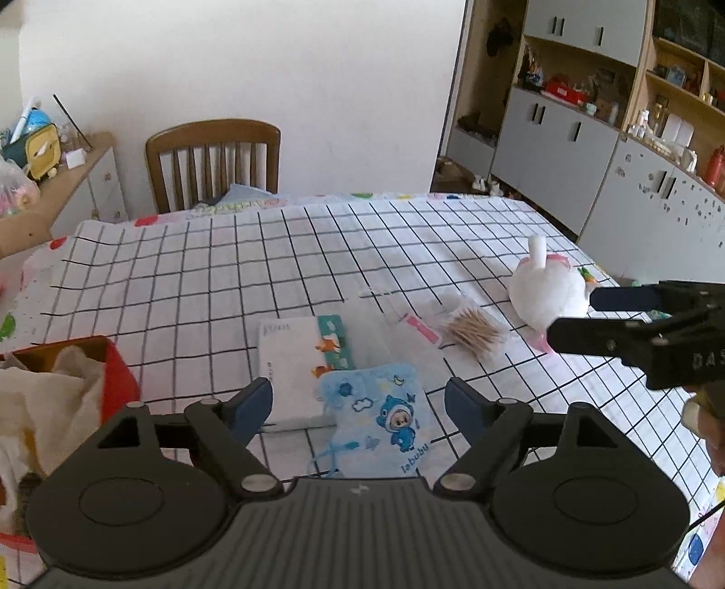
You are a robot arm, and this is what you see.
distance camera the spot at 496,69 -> 237.1cm.
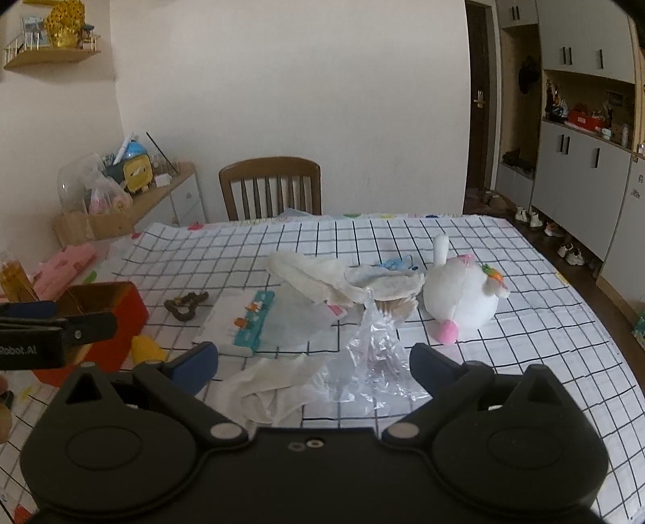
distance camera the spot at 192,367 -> 10.2cm.
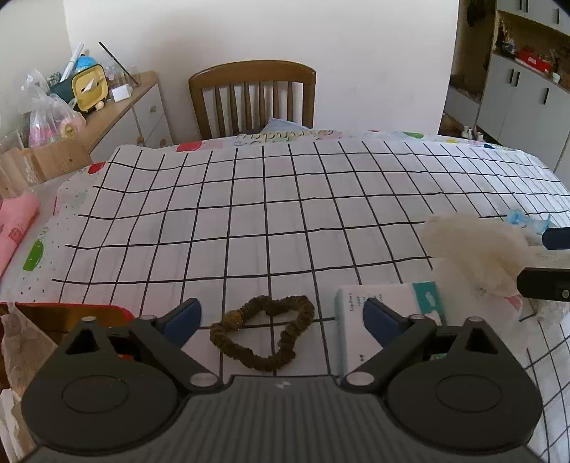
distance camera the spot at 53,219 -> 30.1cm.
